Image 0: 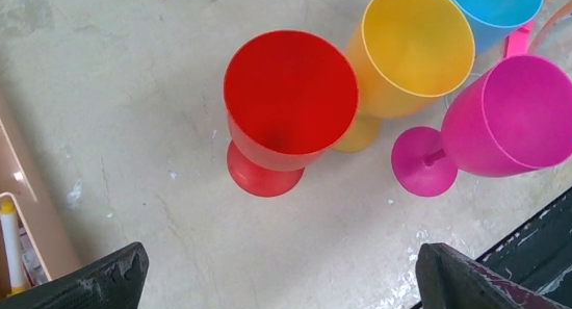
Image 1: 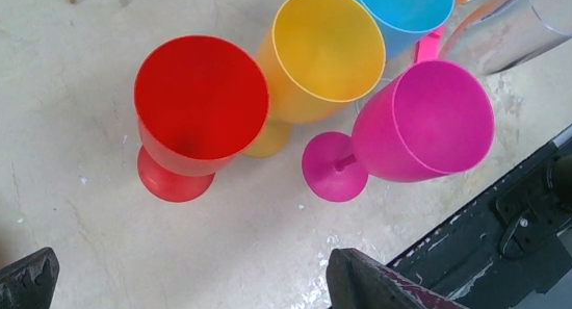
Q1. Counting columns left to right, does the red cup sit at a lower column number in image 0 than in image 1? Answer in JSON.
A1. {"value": "no"}

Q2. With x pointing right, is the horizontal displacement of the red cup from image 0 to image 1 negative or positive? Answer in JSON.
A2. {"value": "negative"}

